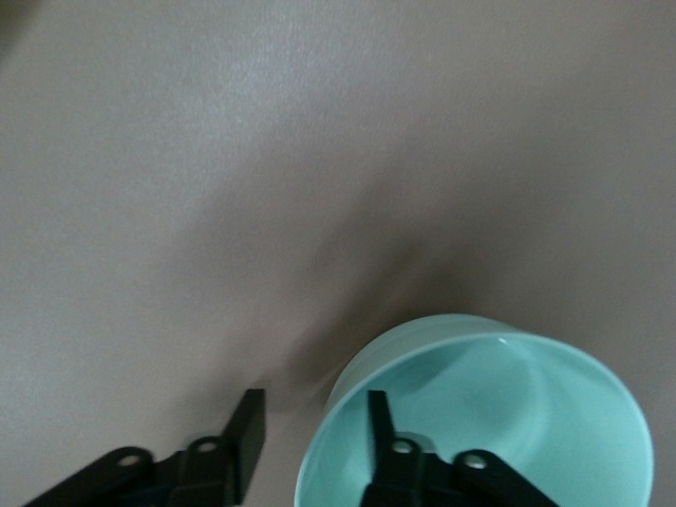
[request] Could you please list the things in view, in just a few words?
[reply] A cup or bowl, black gripper fingers, a plain surface.
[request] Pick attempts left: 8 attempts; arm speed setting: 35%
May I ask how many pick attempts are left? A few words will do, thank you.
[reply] 8 attempts left.
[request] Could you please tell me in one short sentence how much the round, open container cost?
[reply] I'm afraid the photo can't tell me what it cost.
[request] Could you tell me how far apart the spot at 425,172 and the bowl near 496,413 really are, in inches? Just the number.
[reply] 4
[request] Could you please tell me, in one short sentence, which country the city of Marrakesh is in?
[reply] Marrakesh is in Morocco.
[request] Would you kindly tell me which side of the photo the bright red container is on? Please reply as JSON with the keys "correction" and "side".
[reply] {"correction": "The container is light turquoise, not bright red.", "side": "right"}
